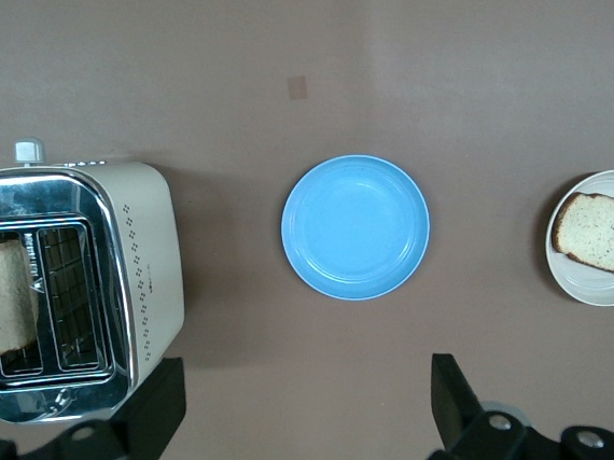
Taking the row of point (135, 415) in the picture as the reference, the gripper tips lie above it.
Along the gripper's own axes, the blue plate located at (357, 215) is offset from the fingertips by 1.4 in to the right, 0.6 in up and 16.2 in forward.
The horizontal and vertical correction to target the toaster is 8.5 in to the left and 1.1 in up.
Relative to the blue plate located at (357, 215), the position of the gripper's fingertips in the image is lower.
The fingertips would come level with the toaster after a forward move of 8.7 in.
